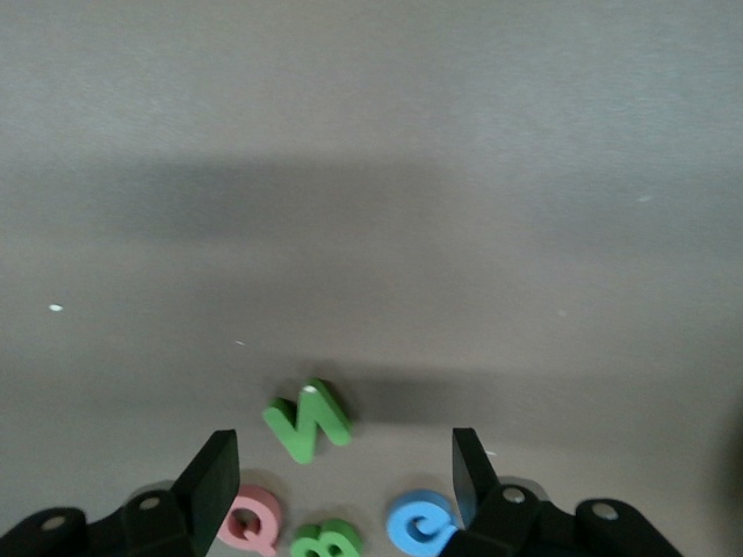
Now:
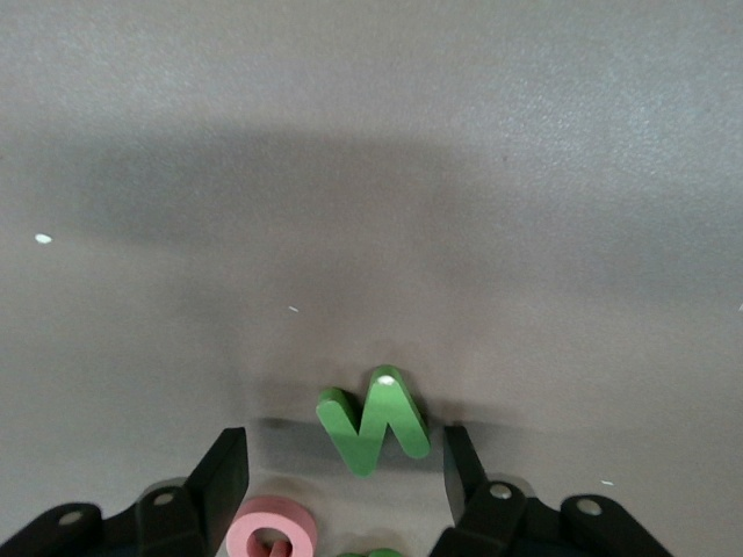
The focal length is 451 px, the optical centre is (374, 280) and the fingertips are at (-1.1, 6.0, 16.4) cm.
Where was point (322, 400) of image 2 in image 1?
[266, 407]
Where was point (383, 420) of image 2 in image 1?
[312, 419]
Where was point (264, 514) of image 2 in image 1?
[236, 497]
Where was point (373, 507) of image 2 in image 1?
[319, 485]
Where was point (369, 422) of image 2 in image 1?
[302, 422]
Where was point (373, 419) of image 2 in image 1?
[304, 419]
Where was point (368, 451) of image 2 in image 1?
[305, 443]
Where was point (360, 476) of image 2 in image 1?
[302, 462]
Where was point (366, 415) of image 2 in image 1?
[299, 416]
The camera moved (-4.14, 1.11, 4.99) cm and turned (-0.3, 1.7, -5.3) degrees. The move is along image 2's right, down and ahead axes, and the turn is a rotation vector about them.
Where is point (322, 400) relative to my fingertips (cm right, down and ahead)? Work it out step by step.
Same point in image 1: (266, 407)
Lens distortion: small
With the camera's turn undone = (266, 407) rotated by (0.3, -1.7, 5.3) degrees = (241, 394)
Shift in x = 241 - 322 = -81 px
Pixels from centre = 241 - 374 = -133 px
Depth = (focal length · move right - pixels from centre · move ahead) / shift = (451 · (-4.14) - (-133) · 4.99) / (-81) = (-1867.14 - (-663.67)) / (-81) = -1203.47 / (-81) = 14.9 cm
Right of the camera = (x - centre x) · depth / focal length = (322 - 374) · 14.9 / 451 = -1.7 cm
Down from the camera = (y - centre y) · depth / focal length = (400 - 280) · 14.9 / 451 = 4.0 cm
Offset = (right, down, depth) - fingertips = (-1.7, 4.0, 14.9) - (-1.1, 6.0, 16.4) = (-0.6, -2.0, -1.5) cm
Between the fingers? no
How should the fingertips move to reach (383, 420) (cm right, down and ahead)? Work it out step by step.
Same point in image 1: (312, 419)
Lens distortion: small
With the camera's turn undone = (312, 419) rotated by (0.3, -1.7, 5.3) degrees = (286, 410)
Shift in x = 286 - 383 = -97 px
Pixels from centre = 286 - 374 = -88 px
Depth = (focal length · move right - pixels from centre · move ahead) / shift = (451 · (-4.14) - (-88) · 4.99) / (-97) = (-1867.14 - (-439.12)) / (-97) = -1428.02 / (-97) = 14.7 cm
Right of the camera = (x - centre x) · depth / focal length = (383 - 374) · 14.7 / 451 = 0.3 cm
Down from the camera = (y - centre y) · depth / focal length = (420 - 280) · 14.7 / 451 = 4.6 cm
Offset = (right, down, depth) - fingertips = (0.3, 4.6, 14.7) - (-1.1, 6.0, 16.4) = (1.4, -1.4, -1.7) cm
Between the fingers? maybe
